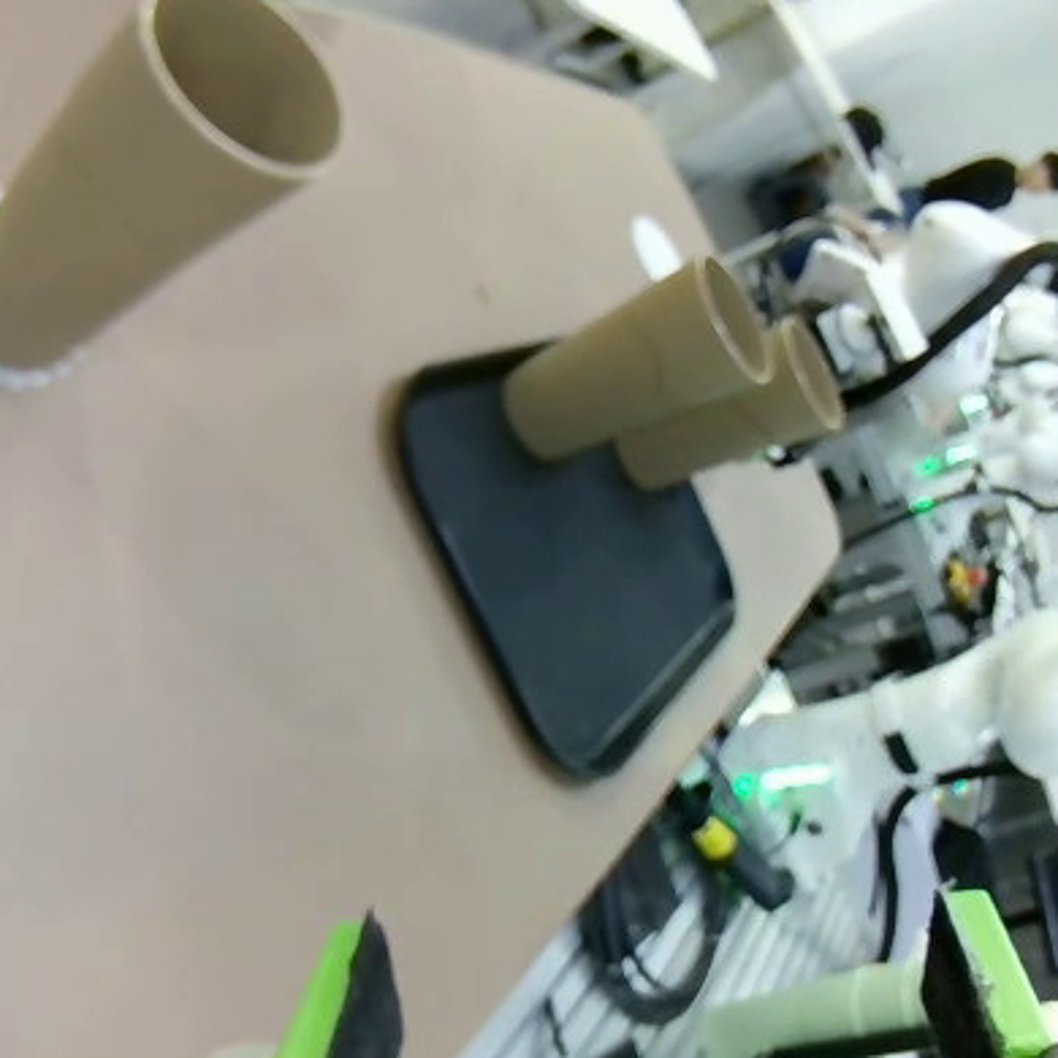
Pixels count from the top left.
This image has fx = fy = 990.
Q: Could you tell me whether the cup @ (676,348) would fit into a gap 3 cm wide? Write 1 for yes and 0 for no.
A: 0
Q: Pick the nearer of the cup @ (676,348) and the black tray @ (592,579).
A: cup
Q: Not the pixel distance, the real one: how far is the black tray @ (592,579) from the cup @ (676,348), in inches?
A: 6.8
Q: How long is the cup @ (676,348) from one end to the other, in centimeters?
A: 17.0
